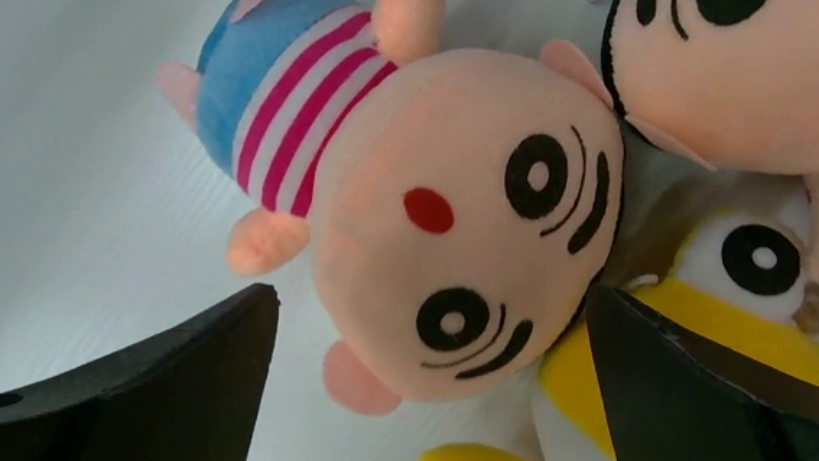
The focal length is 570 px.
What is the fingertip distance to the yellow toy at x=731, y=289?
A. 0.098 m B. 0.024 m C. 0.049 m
A
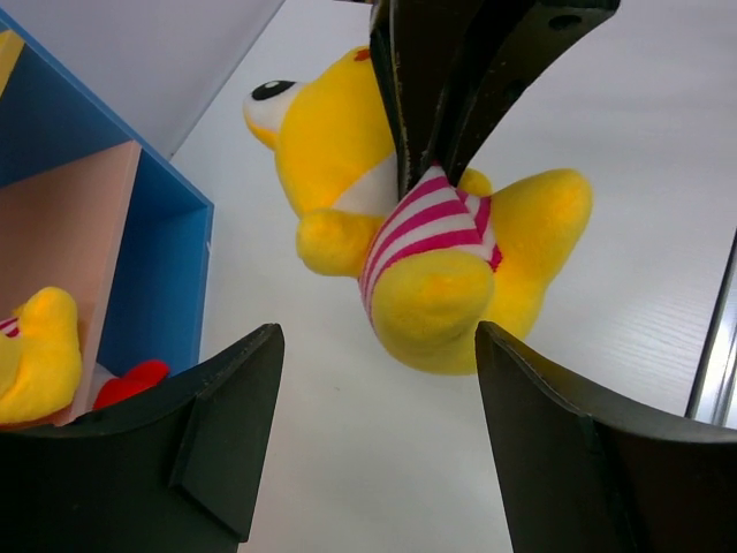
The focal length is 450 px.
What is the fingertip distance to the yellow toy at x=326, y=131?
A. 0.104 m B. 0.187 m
A
